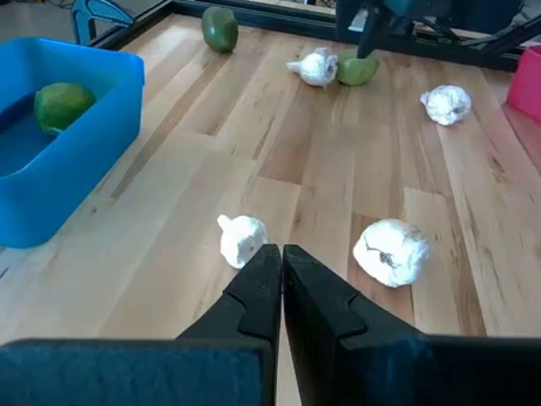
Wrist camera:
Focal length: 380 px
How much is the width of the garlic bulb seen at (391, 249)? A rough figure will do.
About 41 mm
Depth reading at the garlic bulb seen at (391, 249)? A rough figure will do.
About 232 mm
